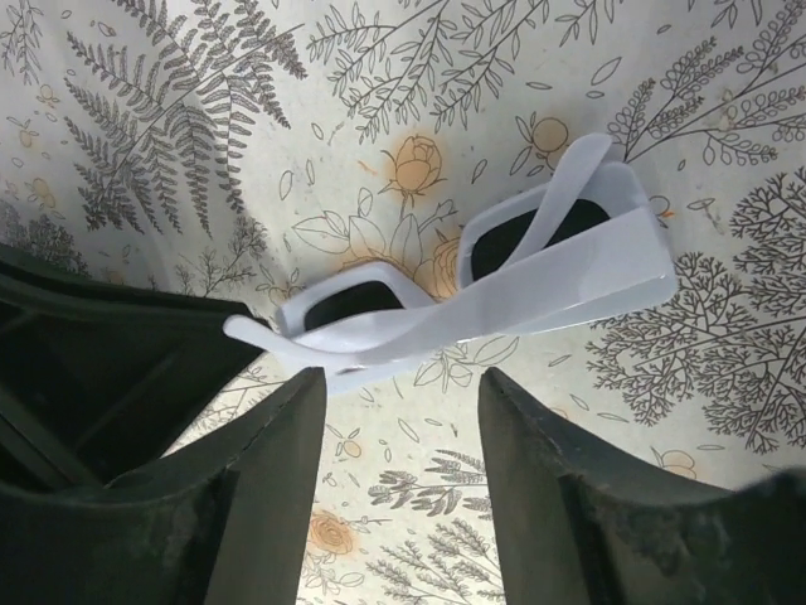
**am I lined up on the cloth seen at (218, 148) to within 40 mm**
nope

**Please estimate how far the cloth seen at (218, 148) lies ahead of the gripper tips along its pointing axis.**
10.5 cm

